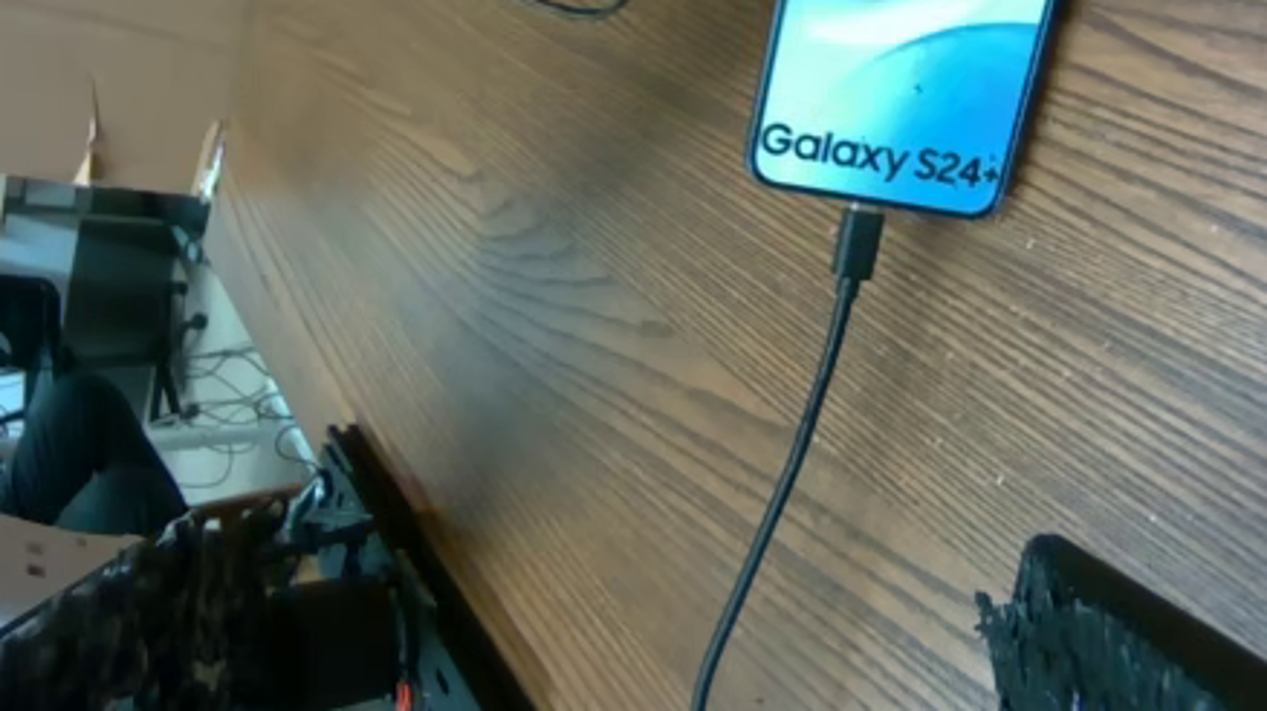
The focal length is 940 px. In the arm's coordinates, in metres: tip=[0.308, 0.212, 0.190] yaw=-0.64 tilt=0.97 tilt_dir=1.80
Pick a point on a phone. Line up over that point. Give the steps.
Phone: at (909, 39)
Going straight down, the gripper lands at: (1245, 456)
Error right in the picture: about -0.070 m
Error up in the picture: about 0.116 m
Picture right, in the arm's axes = (cos(yaw), sin(yaw)) = (cos(-0.64), sin(-0.64)) = (0.802, -0.597)
Picture up, in the arm's axes = (-sin(yaw), cos(yaw)) = (0.597, 0.802)
Move = error right * picture right + error up * picture up = -0.070 * (0.802, -0.597) + 0.116 * (0.597, 0.802) = (0.013, 0.135) m
Target = tip + move = (0.308, 0.212) + (0.013, 0.135) = (0.321, 0.347) m
Length of the move = sqrt(0.013^2 + 0.135^2) = 0.136 m
Already lined up (within 0.02 m)? 0.136 >= 0.02, so no
